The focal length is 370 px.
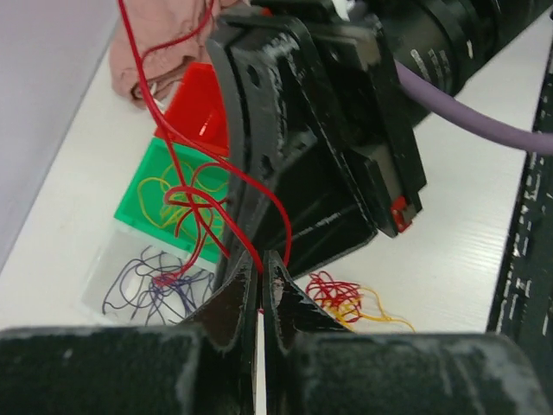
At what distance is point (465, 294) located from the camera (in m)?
0.405

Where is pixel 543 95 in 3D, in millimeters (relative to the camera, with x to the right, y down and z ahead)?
(312, -131, 442)

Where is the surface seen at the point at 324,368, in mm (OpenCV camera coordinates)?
(4, 14, 31)

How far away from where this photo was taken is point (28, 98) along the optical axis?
614 millimetres

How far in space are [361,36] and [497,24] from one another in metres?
0.075

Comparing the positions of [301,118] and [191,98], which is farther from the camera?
[191,98]

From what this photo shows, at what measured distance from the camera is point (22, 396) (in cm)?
2.9

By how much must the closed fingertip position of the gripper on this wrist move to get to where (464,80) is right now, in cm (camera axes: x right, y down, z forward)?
(8.1, -7.0, 0.1)

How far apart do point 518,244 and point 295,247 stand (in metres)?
0.343

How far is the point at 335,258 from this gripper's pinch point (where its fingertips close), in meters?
0.041

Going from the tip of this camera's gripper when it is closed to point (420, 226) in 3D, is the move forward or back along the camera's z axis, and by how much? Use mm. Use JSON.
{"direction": "forward", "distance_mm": 289}

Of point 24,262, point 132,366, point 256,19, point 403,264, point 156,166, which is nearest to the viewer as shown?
point 132,366

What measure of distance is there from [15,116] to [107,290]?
0.352 m

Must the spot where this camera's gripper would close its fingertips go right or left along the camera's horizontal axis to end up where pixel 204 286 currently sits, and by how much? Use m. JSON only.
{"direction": "left", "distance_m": 0.089}

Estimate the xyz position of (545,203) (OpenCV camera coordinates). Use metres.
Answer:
(0.289, -0.004, 0.406)

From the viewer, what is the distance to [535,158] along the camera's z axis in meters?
0.424

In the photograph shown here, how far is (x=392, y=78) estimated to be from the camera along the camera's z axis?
118mm

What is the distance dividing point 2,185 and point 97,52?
305 mm

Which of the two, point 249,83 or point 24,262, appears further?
point 24,262

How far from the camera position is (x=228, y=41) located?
0.129m

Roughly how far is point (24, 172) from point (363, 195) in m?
0.681

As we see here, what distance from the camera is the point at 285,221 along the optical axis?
0.506ft

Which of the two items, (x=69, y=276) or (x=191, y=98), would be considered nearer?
(x=191, y=98)

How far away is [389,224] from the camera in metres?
0.156

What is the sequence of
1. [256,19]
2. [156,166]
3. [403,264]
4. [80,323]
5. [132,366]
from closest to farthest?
1. [132,366]
2. [256,19]
3. [403,264]
4. [156,166]
5. [80,323]

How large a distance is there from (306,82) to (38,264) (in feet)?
2.081

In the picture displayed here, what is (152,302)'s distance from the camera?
494 millimetres
